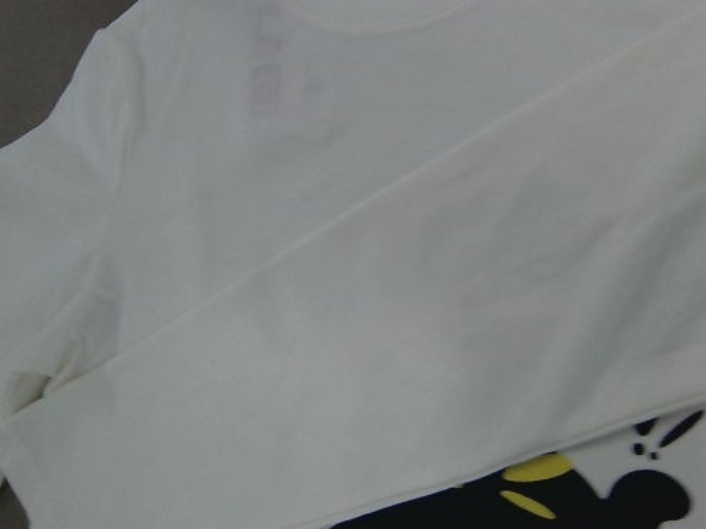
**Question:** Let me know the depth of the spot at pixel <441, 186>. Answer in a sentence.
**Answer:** The scene depth at the spot at pixel <441, 186> is 317 mm.

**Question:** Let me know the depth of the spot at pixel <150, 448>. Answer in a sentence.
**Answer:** The scene depth at the spot at pixel <150, 448> is 363 mm.

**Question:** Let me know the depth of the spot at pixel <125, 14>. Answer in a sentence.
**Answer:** The scene depth at the spot at pixel <125, 14> is 411 mm.

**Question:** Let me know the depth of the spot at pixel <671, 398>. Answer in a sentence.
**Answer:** The scene depth at the spot at pixel <671, 398> is 268 mm.

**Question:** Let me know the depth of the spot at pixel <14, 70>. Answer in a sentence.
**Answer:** The scene depth at the spot at pixel <14, 70> is 443 mm.

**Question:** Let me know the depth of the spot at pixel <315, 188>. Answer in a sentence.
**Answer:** The scene depth at the spot at pixel <315, 188> is 344 mm.

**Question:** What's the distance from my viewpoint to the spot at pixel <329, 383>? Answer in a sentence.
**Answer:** Measured from the camera, the spot at pixel <329, 383> is 327 mm away.

